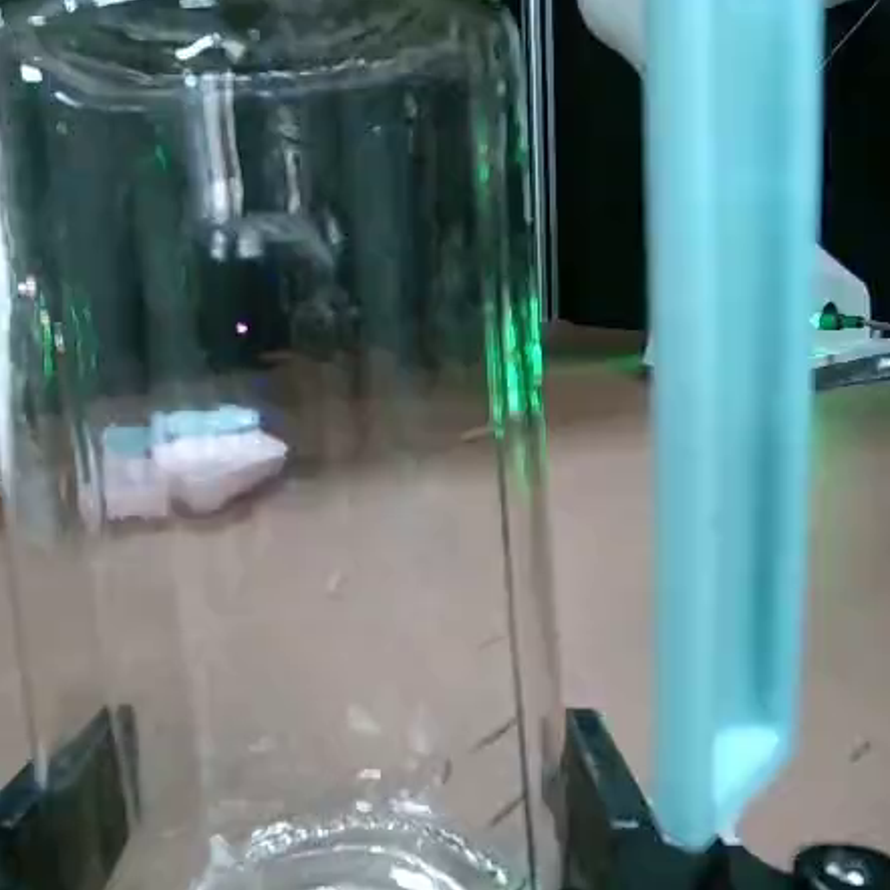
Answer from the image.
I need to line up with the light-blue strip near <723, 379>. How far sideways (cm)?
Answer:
Right: 4.9 cm.
